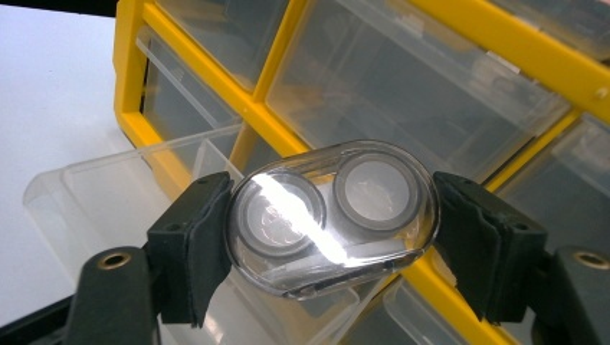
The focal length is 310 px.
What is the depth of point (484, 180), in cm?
12.3
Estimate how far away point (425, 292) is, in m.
0.143
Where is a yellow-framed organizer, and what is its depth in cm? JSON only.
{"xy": [574, 75], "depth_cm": 9.6}
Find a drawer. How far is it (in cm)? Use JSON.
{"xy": [384, 78], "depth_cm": 13.6}
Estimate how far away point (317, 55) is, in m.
0.154
